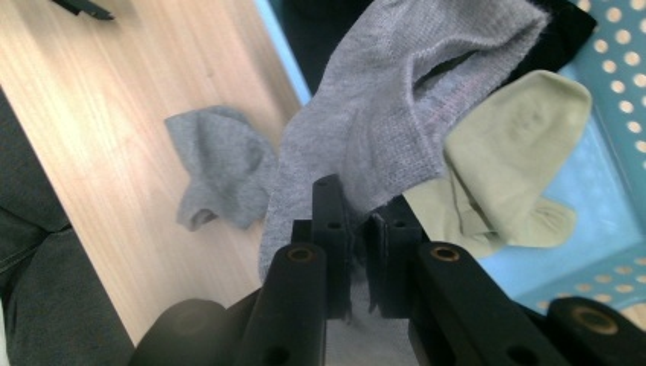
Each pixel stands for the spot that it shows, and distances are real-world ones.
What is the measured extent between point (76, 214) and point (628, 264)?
16.43 inches

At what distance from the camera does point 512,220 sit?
0.228 metres

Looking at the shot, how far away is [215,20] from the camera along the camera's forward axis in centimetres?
24.8

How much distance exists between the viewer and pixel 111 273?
261mm

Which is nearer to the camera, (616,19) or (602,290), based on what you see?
(616,19)

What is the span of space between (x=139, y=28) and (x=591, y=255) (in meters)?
0.386

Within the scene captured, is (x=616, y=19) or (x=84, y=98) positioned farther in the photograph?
(x=84, y=98)

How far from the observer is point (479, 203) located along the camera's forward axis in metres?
0.236

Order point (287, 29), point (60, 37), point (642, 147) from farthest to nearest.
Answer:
point (60, 37), point (642, 147), point (287, 29)

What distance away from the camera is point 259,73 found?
25.0 centimetres

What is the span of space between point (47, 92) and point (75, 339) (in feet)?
0.831

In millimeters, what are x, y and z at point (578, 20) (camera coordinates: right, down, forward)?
(174, -110, 224)

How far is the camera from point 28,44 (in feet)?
0.826

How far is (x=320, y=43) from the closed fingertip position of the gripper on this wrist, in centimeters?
15.0

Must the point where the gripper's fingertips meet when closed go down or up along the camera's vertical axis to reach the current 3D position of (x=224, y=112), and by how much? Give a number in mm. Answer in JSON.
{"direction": "up", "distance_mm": 59}

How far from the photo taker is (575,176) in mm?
248

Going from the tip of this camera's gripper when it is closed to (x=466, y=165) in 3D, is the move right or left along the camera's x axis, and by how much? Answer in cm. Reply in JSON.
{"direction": "right", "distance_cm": 9.5}

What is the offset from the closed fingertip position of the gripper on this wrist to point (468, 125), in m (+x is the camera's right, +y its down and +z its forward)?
(0.096, -0.047, 0.125)

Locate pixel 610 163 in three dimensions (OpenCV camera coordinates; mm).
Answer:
(216, -14, 247)

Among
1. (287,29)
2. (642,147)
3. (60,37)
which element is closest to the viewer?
(287,29)

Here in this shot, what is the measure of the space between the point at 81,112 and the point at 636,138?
0.407 m

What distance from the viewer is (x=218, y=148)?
0.233 metres

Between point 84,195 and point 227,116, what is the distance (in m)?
0.131

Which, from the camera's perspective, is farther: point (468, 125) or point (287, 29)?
point (468, 125)

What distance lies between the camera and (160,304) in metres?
0.262

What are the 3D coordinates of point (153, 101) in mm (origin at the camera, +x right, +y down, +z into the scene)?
(-130, -62, 253)

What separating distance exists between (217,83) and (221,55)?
0.021m
